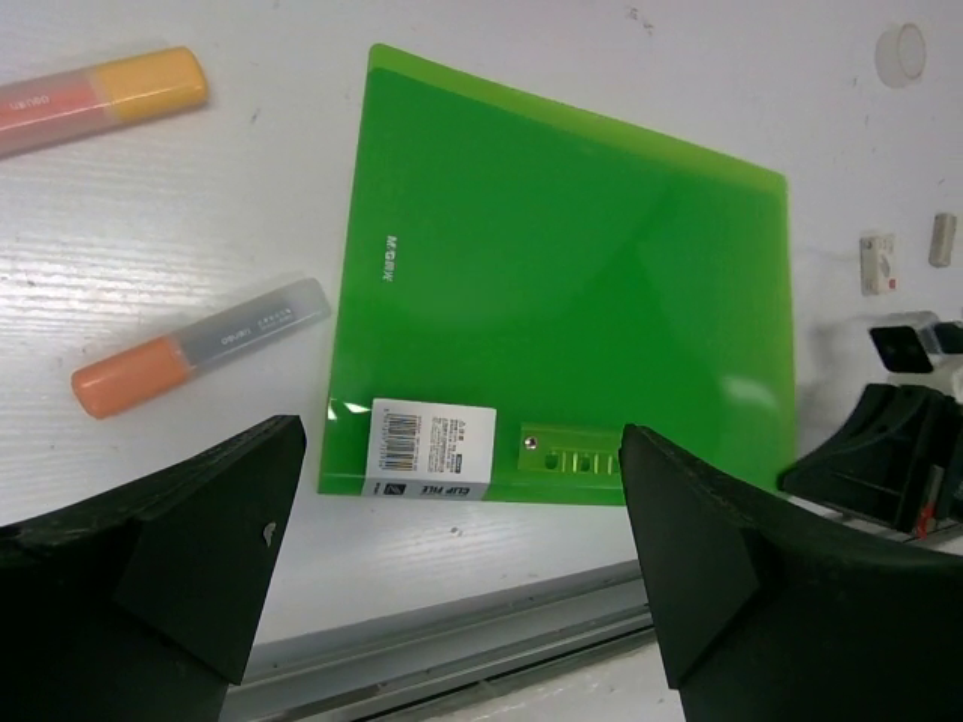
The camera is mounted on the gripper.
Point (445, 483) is 2 cm above the tabletop.
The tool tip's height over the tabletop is 18 cm.
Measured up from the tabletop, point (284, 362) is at 0 cm.
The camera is 32 cm above the tabletop.
